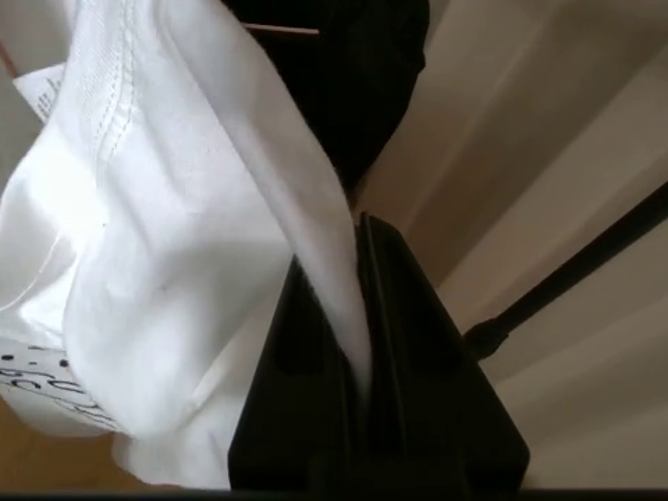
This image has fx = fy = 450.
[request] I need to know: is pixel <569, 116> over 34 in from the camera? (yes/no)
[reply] no
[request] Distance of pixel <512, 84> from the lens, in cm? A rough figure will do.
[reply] 54 cm
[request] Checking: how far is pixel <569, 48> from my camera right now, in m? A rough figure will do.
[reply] 0.49 m
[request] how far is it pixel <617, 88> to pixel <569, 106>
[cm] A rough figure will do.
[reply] 5 cm
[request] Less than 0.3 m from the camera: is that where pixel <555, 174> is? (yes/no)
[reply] no
